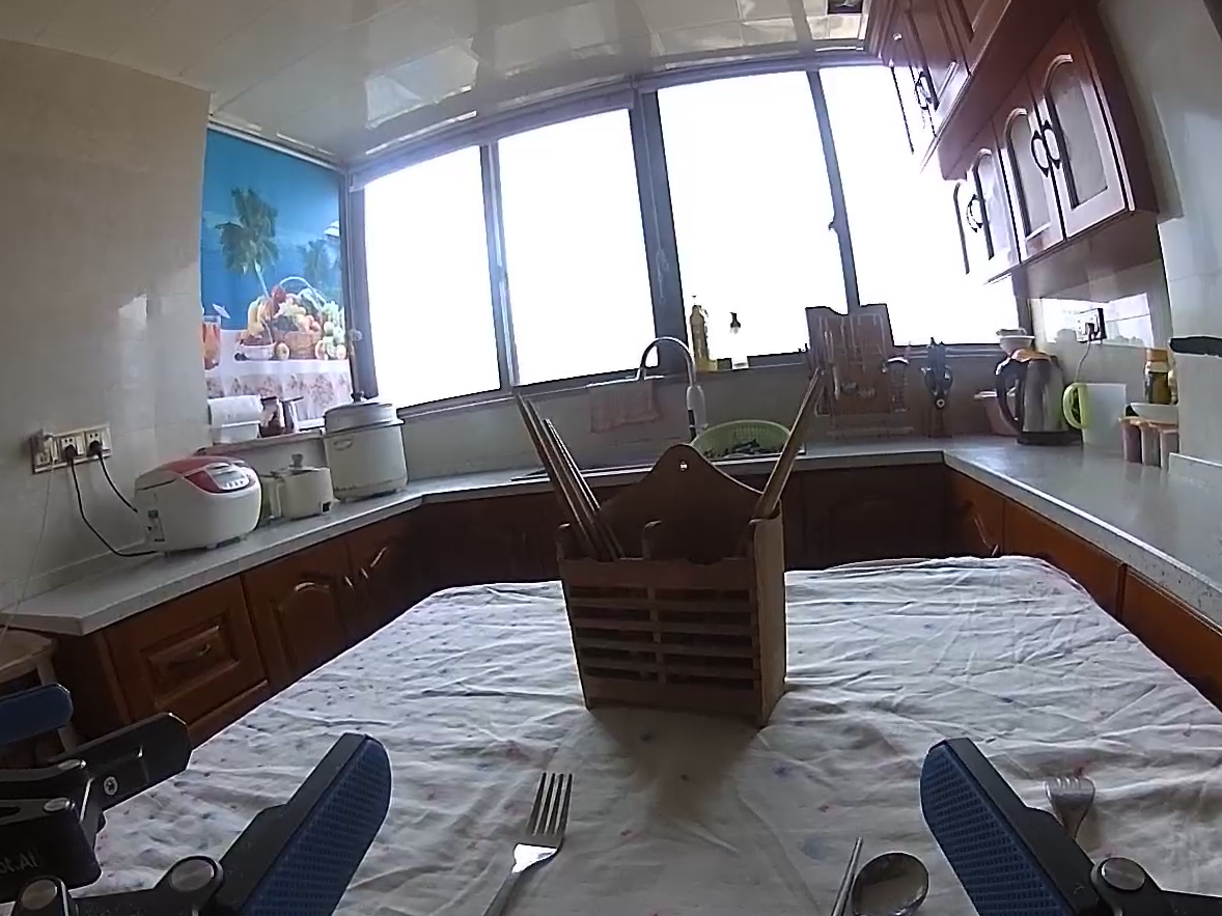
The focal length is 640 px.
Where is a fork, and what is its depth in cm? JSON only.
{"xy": [543, 836], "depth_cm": 31.9}
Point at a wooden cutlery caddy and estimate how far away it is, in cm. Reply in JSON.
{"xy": [681, 626], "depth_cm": 42.4}
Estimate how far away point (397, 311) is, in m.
2.448
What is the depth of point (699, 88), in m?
1.988
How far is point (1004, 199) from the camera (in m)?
1.277
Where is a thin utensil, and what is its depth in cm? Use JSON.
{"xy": [894, 878], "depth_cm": 23.5}
